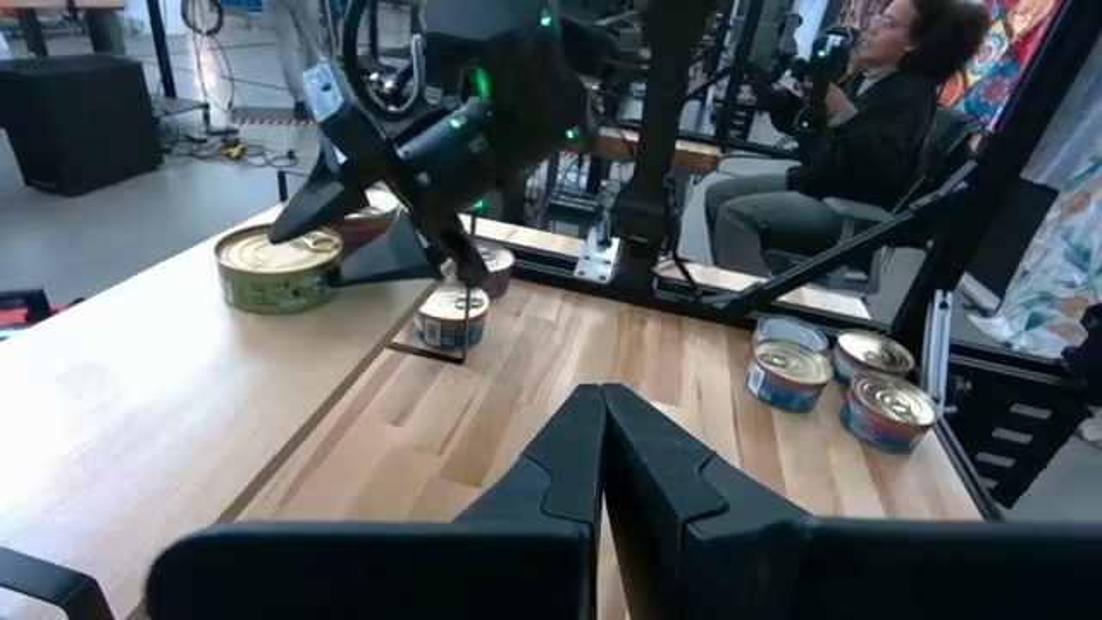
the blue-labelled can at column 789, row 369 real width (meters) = 0.079
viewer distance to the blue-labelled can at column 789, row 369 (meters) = 0.611
